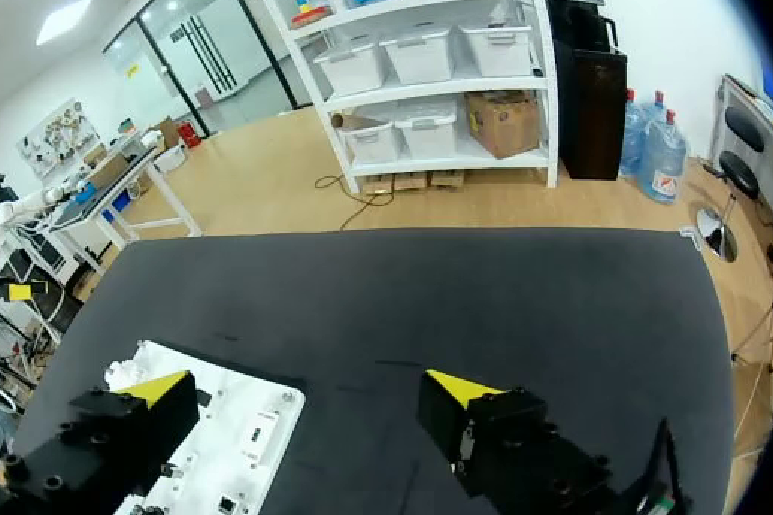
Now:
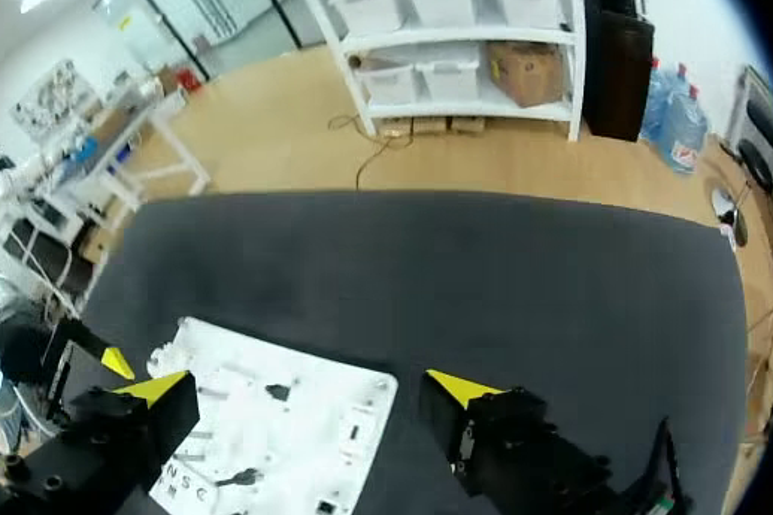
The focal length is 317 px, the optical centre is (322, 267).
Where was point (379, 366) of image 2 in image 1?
[293, 381]
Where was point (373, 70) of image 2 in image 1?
[356, 129]
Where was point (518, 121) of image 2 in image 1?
[496, 172]
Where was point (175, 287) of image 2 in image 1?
[142, 314]
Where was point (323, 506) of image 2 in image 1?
[223, 503]
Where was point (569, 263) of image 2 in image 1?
[485, 283]
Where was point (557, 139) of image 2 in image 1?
[535, 187]
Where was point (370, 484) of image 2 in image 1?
[272, 488]
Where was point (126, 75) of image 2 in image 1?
[130, 123]
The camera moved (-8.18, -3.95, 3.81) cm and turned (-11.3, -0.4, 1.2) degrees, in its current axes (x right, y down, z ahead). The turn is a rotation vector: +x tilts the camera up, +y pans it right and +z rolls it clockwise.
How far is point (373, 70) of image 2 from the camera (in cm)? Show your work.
Match in image 1: (356, 129)
Lens distortion: too large to triangulate
Estimated depth ≈ 125.9 cm
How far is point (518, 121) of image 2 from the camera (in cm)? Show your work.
Match in image 1: (496, 172)
Lens distortion: too large to triangulate
Estimated depth ≈ 124.1 cm
